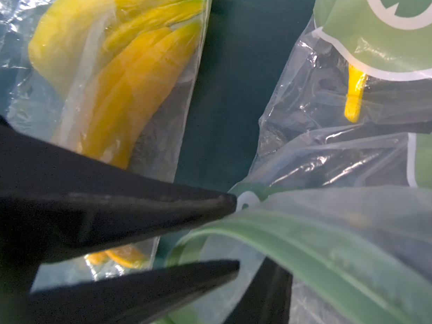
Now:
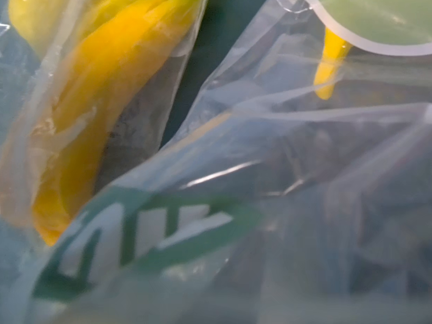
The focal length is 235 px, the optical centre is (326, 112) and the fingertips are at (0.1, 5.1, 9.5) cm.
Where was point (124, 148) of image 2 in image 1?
[147, 172]
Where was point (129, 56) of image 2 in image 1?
[141, 87]
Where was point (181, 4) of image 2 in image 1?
[184, 35]
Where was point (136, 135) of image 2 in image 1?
[155, 161]
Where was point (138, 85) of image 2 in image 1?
[152, 114]
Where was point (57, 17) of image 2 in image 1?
[73, 57]
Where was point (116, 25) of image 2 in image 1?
[126, 59]
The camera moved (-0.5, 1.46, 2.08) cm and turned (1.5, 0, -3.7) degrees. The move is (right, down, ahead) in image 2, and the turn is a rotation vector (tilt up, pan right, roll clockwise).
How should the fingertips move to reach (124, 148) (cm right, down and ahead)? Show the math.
Same point in image 1: (147, 172)
Lens distortion: small, but non-square pixels can throw off triangulation
Depth by eye ≈ 17.9 cm
Right of the camera = (x - centre x) × depth / focal length = (124 - 326) × 17.9 / 235 = -15.4 cm
Down from the camera = (y - centre y) × depth / focal length = (148 - 112) × 17.9 / 235 = 2.7 cm
From the fingertips = (right, down, depth) - fingertips = (-15.4, 2.7, 17.9) - (0.1, 5.1, 9.5) = (-15.5, -2.4, 8.4) cm
Would the fingertips close on that exact spot? no
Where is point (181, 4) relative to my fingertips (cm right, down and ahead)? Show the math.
Same point in image 1: (184, 35)
Lens distortion: small, but non-square pixels can throw off triangulation
Depth by eye ≈ 19.3 cm
Right of the camera ≈ -11.9 cm
Down from the camera ≈ -8.3 cm
From the fingertips = (right, down, depth) - fingertips = (-11.9, -8.3, 19.3) - (0.1, 5.1, 9.5) = (-12.0, -13.4, 9.8) cm
Would the fingertips close on that exact spot? no
